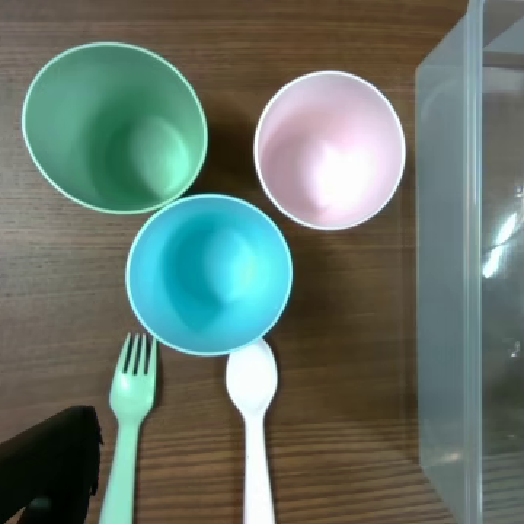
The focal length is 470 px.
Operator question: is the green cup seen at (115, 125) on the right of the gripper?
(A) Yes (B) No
(B)
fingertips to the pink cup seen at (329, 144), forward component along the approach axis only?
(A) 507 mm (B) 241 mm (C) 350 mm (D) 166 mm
(B)
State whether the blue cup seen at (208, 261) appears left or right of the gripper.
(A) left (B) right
(A)
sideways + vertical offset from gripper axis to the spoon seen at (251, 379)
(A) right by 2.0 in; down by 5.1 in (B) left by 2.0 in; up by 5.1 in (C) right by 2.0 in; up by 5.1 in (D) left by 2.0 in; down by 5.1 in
(D)
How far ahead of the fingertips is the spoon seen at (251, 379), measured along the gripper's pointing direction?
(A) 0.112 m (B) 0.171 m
(B)
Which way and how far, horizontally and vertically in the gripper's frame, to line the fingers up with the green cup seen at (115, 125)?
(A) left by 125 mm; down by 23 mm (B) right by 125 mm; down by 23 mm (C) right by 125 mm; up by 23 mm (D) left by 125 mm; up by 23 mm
(D)
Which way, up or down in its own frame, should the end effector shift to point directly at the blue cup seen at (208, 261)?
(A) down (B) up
(A)
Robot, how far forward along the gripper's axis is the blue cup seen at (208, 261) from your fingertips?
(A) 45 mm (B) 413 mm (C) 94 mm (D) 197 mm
(D)
